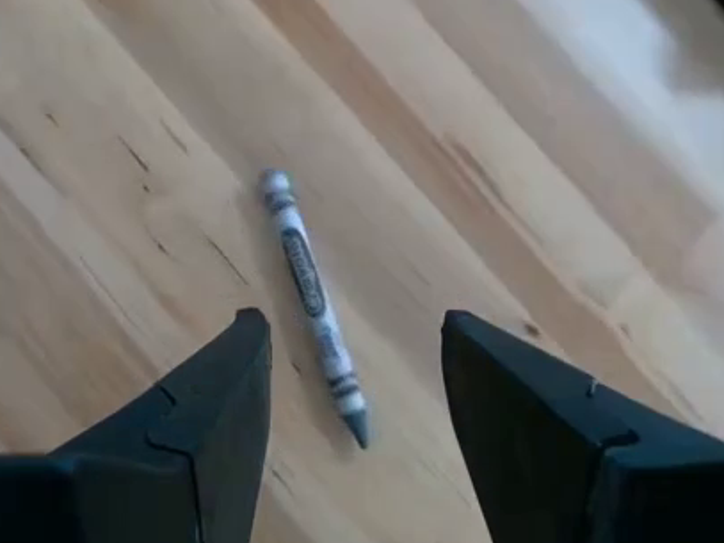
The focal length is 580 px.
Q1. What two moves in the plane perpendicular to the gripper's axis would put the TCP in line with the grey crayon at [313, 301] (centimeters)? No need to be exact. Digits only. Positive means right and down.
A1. -1, 3

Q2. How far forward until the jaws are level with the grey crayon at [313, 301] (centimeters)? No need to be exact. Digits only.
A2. 7

